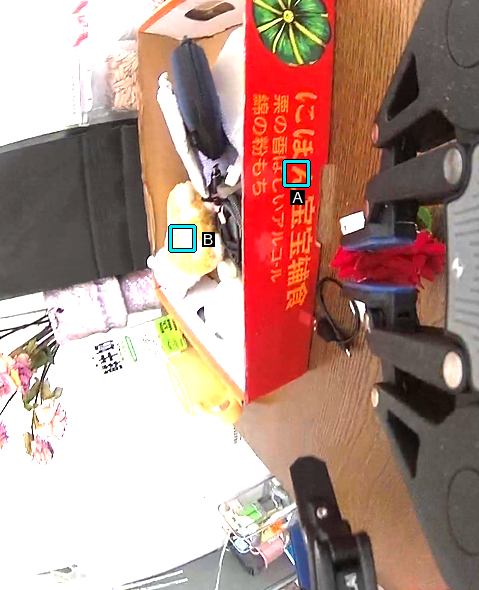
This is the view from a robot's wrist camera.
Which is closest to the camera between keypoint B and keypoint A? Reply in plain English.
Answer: Of keypoint B and keypoint A, the shallower in depth is keypoint A.
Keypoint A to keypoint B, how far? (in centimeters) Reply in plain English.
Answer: Keypoint B lies at a distance from keypoint A of about 16.3 cm.
